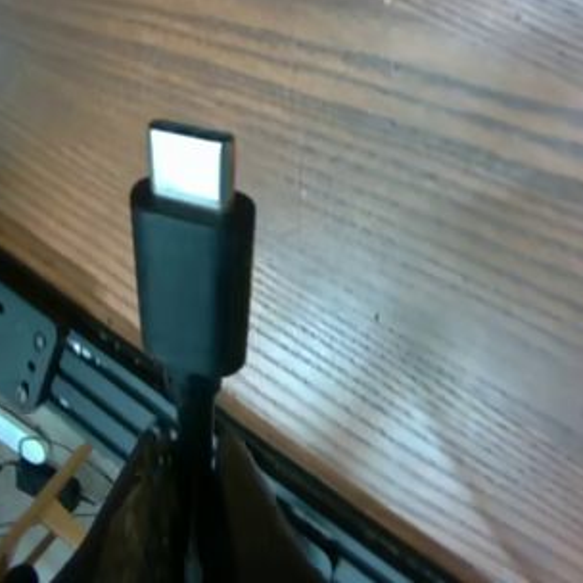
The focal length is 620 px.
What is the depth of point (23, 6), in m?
0.315
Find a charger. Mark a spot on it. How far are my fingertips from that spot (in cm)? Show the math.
Where the fingertips would meet: pixel (207, 464), depth: about 9.5 cm
Charger: pixel (190, 284), depth: about 8.0 cm
Ahead = object depth - fingertip depth = 8.0 - 9.5 = -1.5 cm
Right of the fingertips: about -0.2 cm
Down from the fingertips: about -2.9 cm
Distance = sqrt(ahead^2 + right^2 + down^2) = sqrt((-1.5)^2 + (-0.2)^2 + (-2.9)^2) = 3.3 cm
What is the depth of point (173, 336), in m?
0.084
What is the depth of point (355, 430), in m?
0.286
